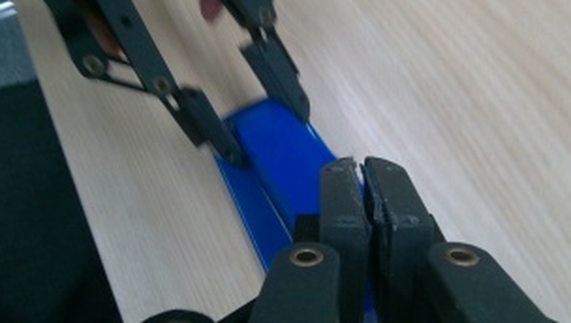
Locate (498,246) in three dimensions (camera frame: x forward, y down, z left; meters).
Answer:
(0.181, 0.040, -0.100)

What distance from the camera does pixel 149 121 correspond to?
0.225 meters

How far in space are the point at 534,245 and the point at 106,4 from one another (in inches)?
7.92

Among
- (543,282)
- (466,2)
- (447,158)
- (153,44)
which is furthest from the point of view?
(466,2)

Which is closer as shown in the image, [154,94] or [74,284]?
[154,94]

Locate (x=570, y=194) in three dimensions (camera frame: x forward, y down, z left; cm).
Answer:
(18.7, 1.6, -14.0)

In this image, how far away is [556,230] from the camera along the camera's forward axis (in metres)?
0.181

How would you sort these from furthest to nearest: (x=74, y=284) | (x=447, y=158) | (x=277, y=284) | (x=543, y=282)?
(x=74, y=284) > (x=447, y=158) > (x=543, y=282) > (x=277, y=284)

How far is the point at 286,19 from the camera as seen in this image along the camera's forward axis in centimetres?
24.5

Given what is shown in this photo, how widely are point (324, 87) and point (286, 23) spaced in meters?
0.050

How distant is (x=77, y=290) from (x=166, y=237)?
0.110 meters

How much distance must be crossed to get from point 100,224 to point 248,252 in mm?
74

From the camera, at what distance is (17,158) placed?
0.267 meters

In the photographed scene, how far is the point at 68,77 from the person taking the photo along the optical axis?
0.792 ft

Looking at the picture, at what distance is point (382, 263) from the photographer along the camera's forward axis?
0.255 feet

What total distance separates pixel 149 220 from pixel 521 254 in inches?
6.96

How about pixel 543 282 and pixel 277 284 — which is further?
pixel 543 282

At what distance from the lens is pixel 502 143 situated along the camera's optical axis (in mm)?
201

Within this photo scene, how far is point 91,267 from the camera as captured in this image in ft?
0.880

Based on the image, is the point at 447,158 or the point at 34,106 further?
the point at 34,106

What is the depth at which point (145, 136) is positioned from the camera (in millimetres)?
222

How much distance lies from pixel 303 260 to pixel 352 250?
1.0cm

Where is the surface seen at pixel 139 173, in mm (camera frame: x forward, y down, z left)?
(213, 6, 72)
